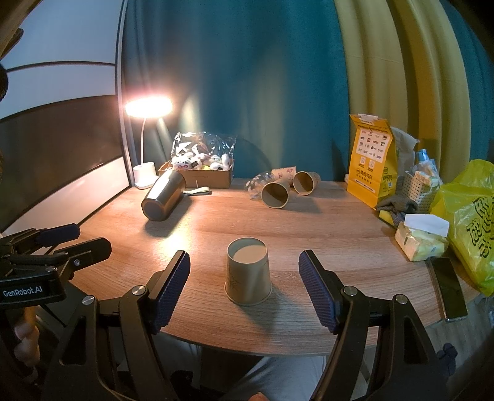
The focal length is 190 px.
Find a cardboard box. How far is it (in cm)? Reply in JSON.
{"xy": [196, 179], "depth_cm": 61.0}
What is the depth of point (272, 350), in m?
0.179
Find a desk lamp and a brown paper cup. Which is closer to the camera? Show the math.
Desk lamp: at (155, 106), depth ≈ 53.4 cm
Brown paper cup: at (247, 286), depth ≈ 23.1 cm
Compare the depths: 23.1 < 53.4
Answer: brown paper cup
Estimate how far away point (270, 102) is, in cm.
57.6
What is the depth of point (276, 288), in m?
0.270
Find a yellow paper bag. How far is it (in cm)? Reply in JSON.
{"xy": [373, 162], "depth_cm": 43.3}
